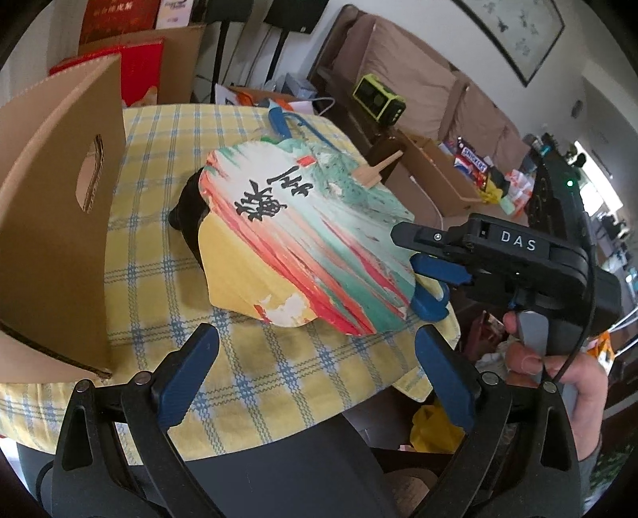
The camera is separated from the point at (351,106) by 59.7cm.
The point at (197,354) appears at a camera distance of 8.6cm.
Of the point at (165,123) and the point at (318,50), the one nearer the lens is the point at (165,123).
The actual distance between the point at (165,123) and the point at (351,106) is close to 52.5cm.
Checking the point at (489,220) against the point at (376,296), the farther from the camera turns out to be the point at (376,296).
